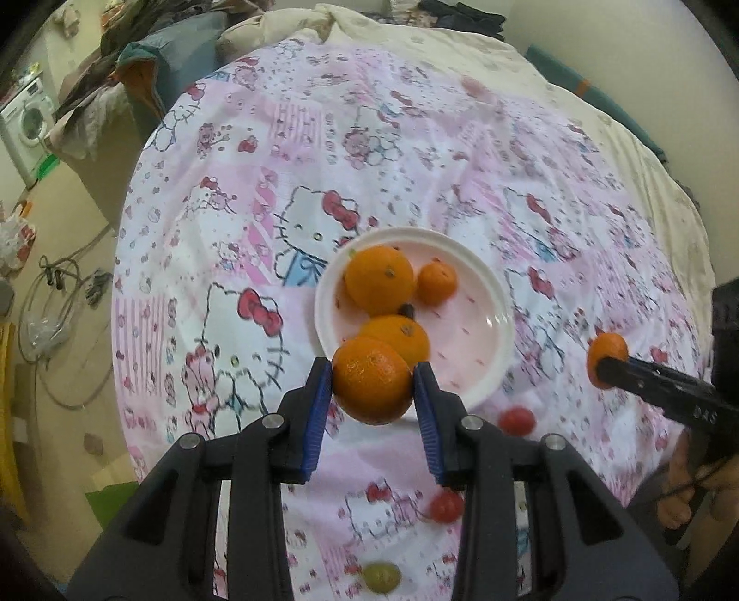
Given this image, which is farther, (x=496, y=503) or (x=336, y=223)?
(x=336, y=223)

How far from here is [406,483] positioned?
0.20 meters

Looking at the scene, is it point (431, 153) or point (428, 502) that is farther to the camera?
point (431, 153)

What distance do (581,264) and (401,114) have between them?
15.40 inches

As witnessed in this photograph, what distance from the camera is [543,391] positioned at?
0.26m

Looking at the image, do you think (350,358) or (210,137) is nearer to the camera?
(350,358)

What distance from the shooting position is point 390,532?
6.92 inches

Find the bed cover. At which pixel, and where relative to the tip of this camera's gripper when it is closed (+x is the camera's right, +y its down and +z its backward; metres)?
(278, 152), offset (-0.122, -0.225, -0.196)

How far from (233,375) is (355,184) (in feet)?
0.86

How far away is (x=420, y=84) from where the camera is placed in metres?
0.52

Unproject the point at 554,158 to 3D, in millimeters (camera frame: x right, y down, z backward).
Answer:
(409, -310, -485)

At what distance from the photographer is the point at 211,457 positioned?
0.208 feet

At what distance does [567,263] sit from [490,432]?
1.280ft

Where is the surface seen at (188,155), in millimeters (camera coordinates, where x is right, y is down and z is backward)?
(-229, -177, -269)

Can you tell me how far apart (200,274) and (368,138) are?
0.30 meters

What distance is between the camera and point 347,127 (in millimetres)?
381

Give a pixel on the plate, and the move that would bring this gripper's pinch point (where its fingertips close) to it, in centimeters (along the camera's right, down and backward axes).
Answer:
(500,333), offset (13.3, 0.2, -13.9)

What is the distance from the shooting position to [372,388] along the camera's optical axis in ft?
0.36

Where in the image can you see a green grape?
[382,576]

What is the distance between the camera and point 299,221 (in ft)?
0.96
